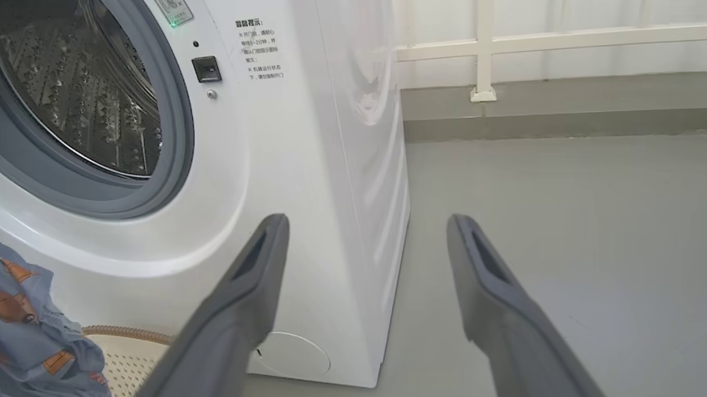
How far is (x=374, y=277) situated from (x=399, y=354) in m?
0.158

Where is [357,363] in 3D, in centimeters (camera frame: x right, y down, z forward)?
(0.7, 20.9, 52.6)

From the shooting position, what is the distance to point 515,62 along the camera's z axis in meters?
1.123

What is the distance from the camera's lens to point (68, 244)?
54.0 centimetres

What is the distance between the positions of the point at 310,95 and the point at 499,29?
89.6 cm

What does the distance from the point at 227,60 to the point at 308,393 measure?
476 millimetres

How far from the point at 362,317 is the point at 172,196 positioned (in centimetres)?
25.7

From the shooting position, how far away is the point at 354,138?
1.416ft

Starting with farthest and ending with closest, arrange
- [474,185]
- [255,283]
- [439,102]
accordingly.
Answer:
[439,102] > [474,185] > [255,283]

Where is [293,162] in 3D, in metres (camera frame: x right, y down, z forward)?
(-0.052, -0.033, 0.358)

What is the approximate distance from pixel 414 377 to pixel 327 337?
0.162 m

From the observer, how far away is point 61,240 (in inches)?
21.17

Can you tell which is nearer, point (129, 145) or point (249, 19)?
point (249, 19)

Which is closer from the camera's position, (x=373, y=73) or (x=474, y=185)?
(x=373, y=73)

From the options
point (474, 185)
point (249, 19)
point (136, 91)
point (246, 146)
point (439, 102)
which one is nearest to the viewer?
point (249, 19)

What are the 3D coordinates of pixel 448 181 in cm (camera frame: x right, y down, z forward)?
(23.0, -4.0, 95.6)

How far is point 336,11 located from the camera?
14.45 inches

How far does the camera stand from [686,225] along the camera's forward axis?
0.712 m

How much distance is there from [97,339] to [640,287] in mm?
810

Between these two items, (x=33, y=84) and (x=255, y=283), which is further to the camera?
(x=33, y=84)

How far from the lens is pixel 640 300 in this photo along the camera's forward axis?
0.611m

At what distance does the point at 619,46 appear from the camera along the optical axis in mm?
1042

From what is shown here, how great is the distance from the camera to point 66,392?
335 mm
